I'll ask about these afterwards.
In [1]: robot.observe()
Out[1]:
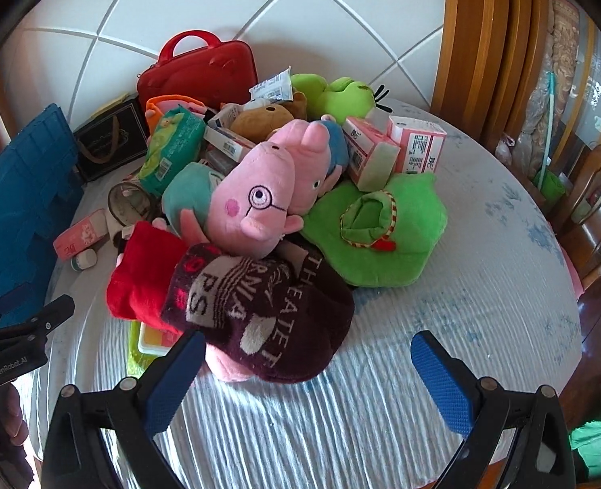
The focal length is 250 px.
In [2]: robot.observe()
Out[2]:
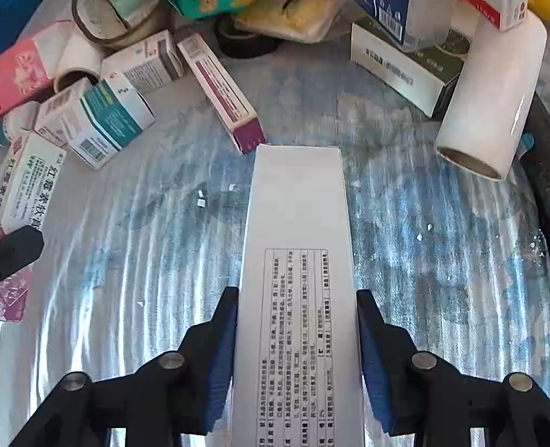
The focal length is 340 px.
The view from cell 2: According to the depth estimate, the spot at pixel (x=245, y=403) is nine centimetres from the camera.
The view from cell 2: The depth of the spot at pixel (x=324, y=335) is ten centimetres.
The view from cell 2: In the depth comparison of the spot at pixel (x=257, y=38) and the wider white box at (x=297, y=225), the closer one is the wider white box at (x=297, y=225).
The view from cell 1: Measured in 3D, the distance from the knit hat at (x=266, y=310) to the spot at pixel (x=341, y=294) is ten centimetres.
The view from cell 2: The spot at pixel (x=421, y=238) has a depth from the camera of seventeen centimetres.
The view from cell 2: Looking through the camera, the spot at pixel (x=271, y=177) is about fifteen centimetres away.
